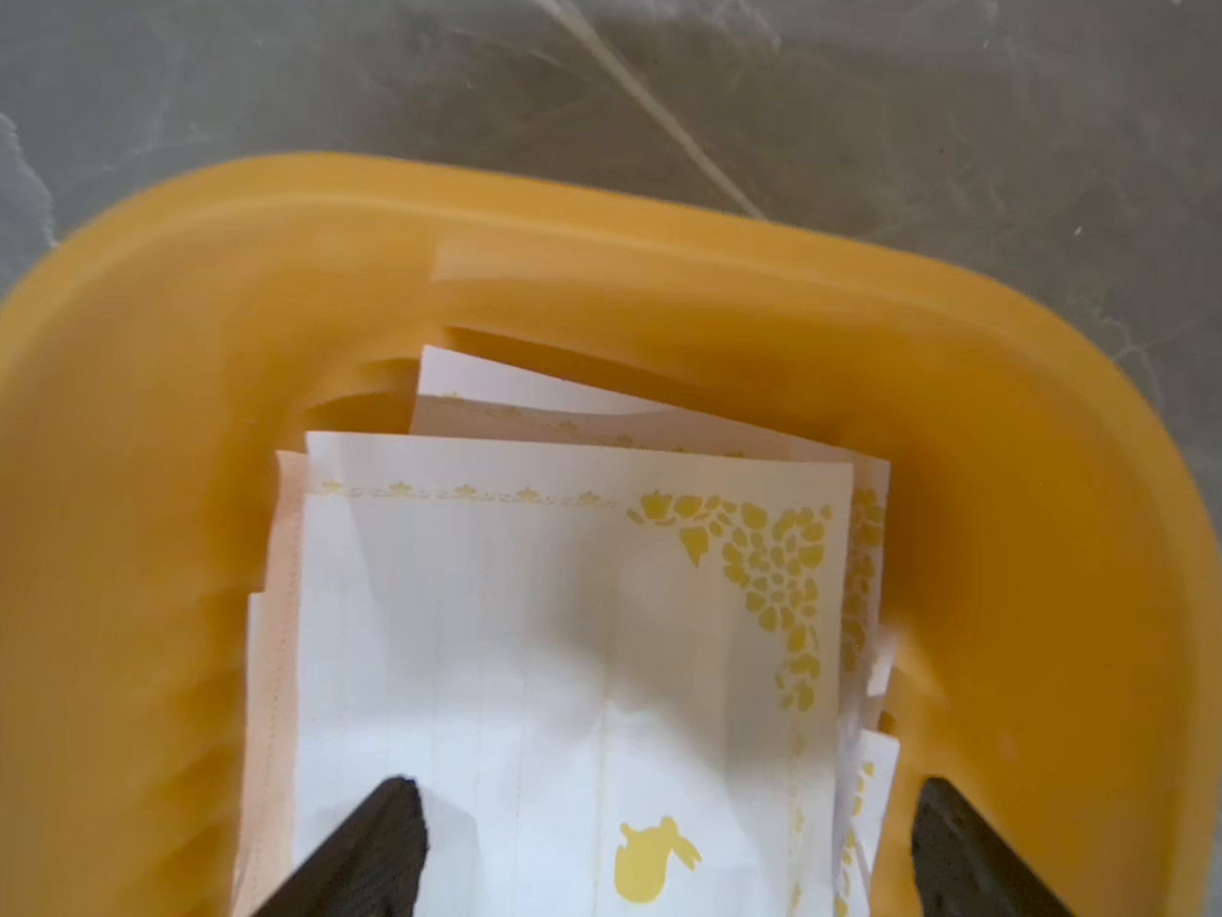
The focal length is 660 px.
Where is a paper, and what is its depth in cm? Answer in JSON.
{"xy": [570, 638], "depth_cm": 11.5}
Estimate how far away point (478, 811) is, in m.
0.12
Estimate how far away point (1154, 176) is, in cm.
15.4
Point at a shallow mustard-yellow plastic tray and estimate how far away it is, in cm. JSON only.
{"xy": [50, 516], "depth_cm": 9.4}
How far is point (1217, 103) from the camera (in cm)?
15.4
